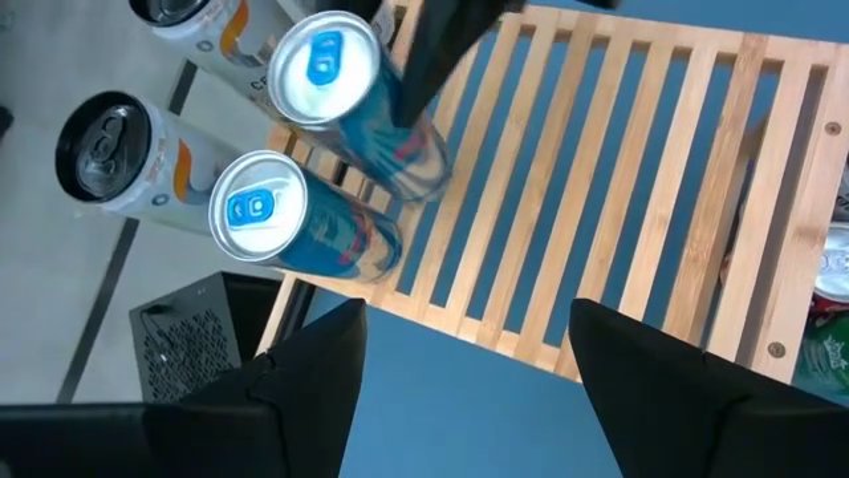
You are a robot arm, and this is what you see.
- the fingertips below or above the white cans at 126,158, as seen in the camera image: below
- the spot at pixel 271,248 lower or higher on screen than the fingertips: higher
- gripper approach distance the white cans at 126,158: 9.9 centimetres
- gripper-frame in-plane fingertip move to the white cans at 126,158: 14.9 centimetres left, 2.5 centimetres up
